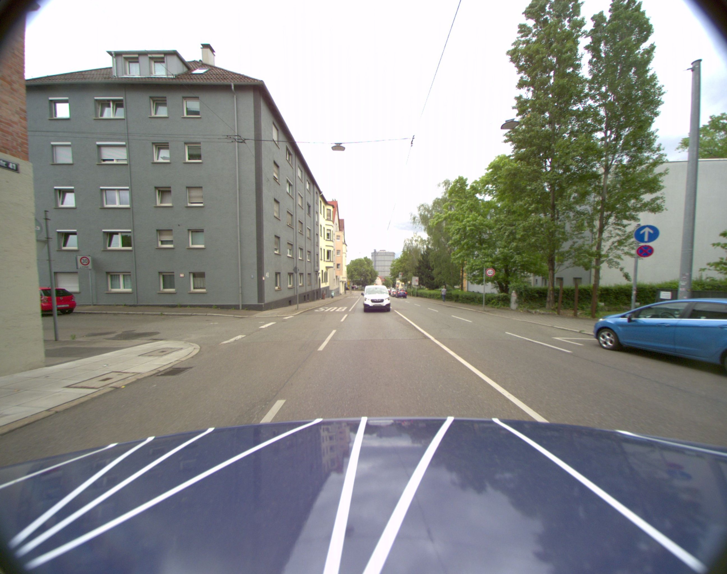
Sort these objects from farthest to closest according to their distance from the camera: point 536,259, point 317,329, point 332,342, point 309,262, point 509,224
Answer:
1. point 309,262
2. point 536,259
3. point 509,224
4. point 317,329
5. point 332,342

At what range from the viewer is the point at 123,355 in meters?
6.70

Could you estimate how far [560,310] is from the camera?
50.9 feet

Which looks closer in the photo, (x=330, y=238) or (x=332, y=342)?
(x=332, y=342)

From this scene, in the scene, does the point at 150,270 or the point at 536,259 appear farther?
the point at 536,259

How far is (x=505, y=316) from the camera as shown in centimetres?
1668

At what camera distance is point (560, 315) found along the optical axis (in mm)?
15576

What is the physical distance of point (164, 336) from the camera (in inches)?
375

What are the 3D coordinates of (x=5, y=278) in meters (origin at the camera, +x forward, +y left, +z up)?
(4.60, 6.48, 0.21)

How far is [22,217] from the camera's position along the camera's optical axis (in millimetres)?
4804

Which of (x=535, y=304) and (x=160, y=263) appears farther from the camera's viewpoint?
(x=535, y=304)

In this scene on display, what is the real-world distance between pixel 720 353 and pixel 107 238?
85.3 feet

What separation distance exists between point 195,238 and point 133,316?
551cm

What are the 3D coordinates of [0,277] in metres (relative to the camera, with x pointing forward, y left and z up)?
(4.55, 6.50, 0.21)

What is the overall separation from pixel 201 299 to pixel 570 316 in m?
22.9

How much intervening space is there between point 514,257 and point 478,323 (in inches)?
452

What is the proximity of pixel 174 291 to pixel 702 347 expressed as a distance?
71.7 feet

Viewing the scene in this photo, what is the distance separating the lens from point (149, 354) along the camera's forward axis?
6.91 metres

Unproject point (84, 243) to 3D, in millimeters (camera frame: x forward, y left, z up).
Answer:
(15894, 17441, 2853)

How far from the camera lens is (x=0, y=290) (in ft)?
14.9

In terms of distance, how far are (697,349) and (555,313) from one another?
12667mm

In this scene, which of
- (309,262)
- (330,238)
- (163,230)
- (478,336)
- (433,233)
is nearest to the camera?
(478,336)

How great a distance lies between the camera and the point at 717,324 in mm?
4966
